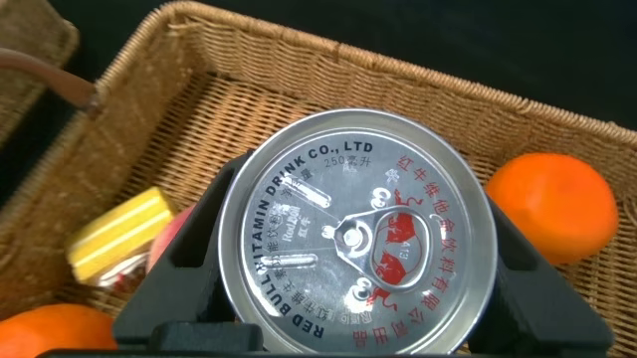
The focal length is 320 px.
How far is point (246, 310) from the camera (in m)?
0.076
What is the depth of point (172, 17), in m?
0.228
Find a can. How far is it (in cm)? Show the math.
Pixel: (356, 238)
Opposite edges: (219, 231), (495, 231)
Span in pixels = 495 - 219 = 276 px
True span: about 7.0 cm
Distance from the camera = focal length * true span / span in pixels = 320 * 7.0 / 276 = 8.1 cm
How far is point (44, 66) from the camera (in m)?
0.170
